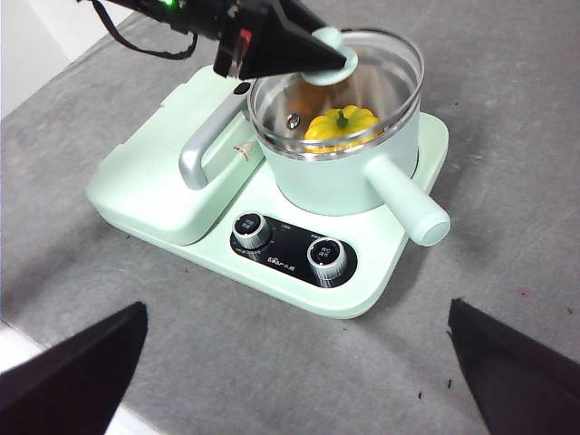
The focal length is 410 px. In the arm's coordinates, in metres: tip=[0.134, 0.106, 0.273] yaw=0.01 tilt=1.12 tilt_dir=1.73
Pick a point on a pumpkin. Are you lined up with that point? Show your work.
Pumpkin: at (342, 123)
Going straight down, the gripper lands: below the picture
Offset right in the picture: about 0.006 m
Offset up in the picture: about 0.266 m
Picture right, in the arm's axes = (cos(yaw), sin(yaw)) = (cos(0.01), sin(0.01)) = (1.000, 0.010)
Picture up, in the arm's axes = (-sin(yaw), cos(yaw)) = (-0.010, 1.000)
Move = offset right * picture right + offset up * picture up = 0.006 * (1.000, 0.010) + 0.266 * (-0.010, 1.000) = (0.003, 0.266) m
Goal = tip + move = (0.134, 0.106) + (0.003, 0.266) = (0.137, 0.372) m
Length of the move = sqrt(0.003^2 + 0.266^2) = 0.266 m
Lined up (within 0.02 m)? 0.266 >= 0.02, so no
